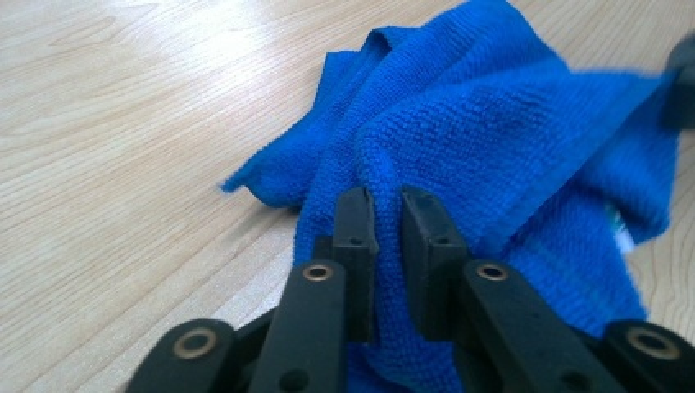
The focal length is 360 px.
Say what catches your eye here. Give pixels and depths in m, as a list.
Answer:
- blue cloth (492,140): 0.099 m

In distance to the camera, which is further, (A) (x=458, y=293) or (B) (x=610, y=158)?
(B) (x=610, y=158)

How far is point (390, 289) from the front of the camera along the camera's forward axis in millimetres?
92

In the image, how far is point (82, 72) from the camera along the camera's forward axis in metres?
0.175

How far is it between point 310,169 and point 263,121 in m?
0.053

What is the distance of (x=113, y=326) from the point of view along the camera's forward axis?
0.376ft

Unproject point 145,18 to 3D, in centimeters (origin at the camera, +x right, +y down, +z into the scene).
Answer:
(-11.7, -10.3, 20.4)

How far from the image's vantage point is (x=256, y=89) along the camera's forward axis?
180 mm

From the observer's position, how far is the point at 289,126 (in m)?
0.169

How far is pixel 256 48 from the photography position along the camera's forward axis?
0.650 feet

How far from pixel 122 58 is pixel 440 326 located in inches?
7.93

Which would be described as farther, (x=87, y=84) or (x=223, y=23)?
(x=223, y=23)

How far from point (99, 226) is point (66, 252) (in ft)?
0.043

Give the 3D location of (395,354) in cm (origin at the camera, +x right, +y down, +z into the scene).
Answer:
(1.2, 3.9, 8.7)

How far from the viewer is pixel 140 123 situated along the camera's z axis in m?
0.161

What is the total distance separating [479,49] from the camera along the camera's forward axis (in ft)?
0.438

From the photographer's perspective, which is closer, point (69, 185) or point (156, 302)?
point (156, 302)

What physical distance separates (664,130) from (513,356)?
0.103 metres
